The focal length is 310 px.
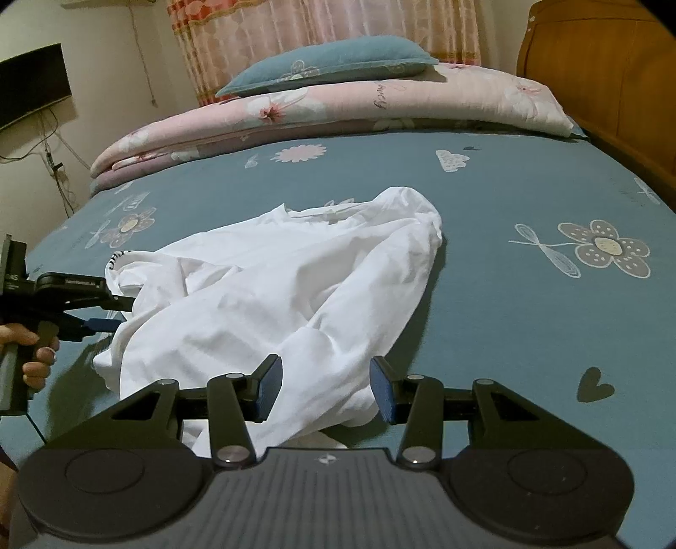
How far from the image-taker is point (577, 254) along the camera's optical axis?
12.26 inches

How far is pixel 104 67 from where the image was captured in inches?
55.61

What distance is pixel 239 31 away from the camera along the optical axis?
1.76 m

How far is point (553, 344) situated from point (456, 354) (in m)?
0.10

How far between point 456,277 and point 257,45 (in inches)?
98.88

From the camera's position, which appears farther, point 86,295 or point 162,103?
point 162,103

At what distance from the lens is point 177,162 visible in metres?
1.01

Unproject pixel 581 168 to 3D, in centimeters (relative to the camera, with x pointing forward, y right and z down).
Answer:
(50.1, 57.2, -27.7)

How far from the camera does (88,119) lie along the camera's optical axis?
4.663 feet

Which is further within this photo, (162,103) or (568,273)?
(162,103)

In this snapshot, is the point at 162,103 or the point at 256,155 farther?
the point at 162,103

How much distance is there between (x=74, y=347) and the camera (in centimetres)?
34.8

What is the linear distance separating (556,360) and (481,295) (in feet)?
0.35

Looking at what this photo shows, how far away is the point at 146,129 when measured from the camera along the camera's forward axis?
3.229 feet

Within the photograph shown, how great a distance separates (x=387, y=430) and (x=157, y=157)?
1.23m

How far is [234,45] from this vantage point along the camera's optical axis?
6.066 feet

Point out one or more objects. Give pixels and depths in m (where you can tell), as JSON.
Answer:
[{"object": "white shirt", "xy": [271, 292]}, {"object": "bed", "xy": [507, 296], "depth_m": 0.290}]

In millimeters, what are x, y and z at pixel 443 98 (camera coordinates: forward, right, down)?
(701, 312, -525)
